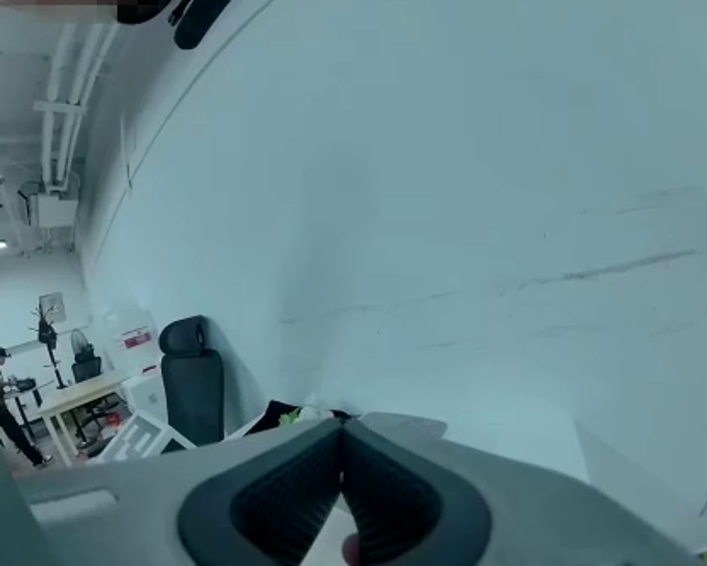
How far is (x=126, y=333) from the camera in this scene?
127.3 cm

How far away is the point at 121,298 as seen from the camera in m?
1.823

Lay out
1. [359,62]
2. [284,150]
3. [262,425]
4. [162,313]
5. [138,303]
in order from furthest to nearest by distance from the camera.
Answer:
[138,303] > [162,313] > [262,425] > [284,150] > [359,62]

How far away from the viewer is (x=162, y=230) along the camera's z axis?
1132 mm

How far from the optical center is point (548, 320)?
0.422 metres

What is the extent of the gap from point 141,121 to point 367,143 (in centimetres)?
160.0

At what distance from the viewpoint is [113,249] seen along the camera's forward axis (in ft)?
5.818

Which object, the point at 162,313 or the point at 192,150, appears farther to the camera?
the point at 162,313

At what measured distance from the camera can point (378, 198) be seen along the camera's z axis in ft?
1.839

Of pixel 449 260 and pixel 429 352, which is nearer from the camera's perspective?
pixel 449 260

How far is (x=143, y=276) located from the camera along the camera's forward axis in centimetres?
137.8

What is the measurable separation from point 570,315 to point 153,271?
1.788 metres

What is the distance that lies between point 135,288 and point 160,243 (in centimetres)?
71.8

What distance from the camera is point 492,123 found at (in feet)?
1.377

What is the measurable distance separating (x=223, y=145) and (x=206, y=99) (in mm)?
273

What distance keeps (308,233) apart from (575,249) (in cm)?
59.7

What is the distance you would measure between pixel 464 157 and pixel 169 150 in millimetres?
1288

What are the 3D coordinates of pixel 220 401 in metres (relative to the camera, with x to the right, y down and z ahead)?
(-0.510, 0.451, 0.855)

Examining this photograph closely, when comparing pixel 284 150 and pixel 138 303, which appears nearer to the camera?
pixel 284 150

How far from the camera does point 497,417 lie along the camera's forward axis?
488 mm

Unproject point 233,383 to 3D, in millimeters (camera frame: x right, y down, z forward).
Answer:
(-511, 424, 985)

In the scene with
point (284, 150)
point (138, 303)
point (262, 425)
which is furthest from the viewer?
point (138, 303)

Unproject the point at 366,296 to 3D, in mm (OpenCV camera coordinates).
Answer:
(30, 32, 613)
